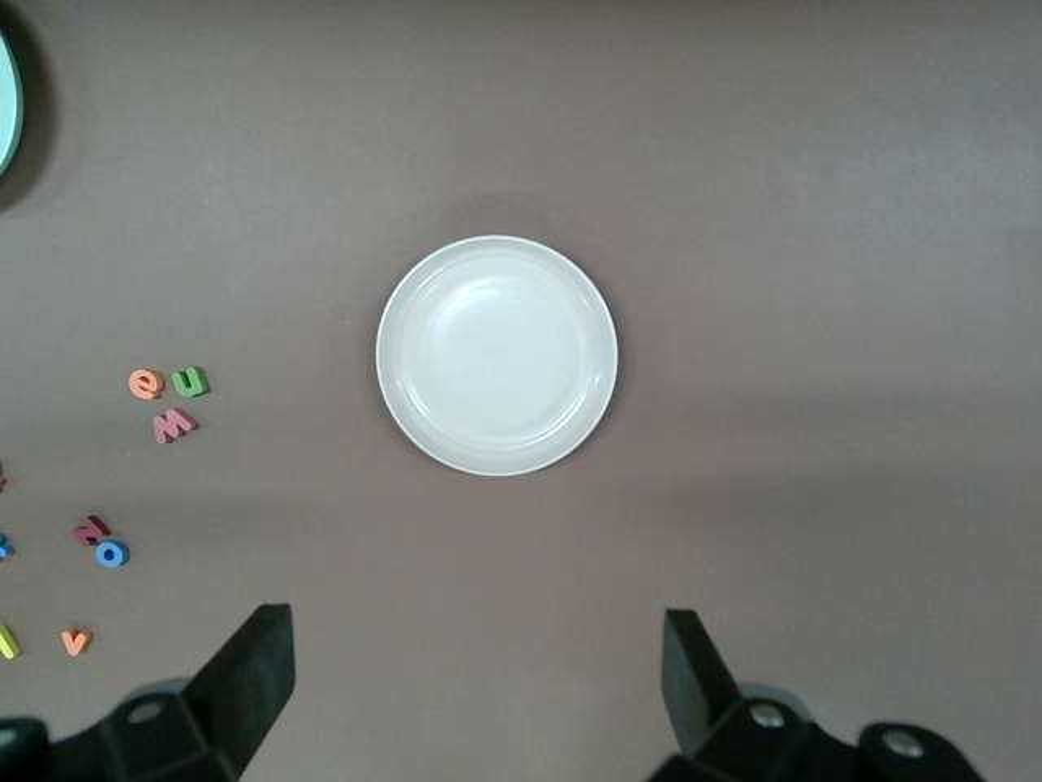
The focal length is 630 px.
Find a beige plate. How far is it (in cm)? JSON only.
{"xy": [497, 354], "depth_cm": 53.8}
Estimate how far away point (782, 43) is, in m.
0.492
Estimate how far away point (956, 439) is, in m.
0.544
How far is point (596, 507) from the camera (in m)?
0.565
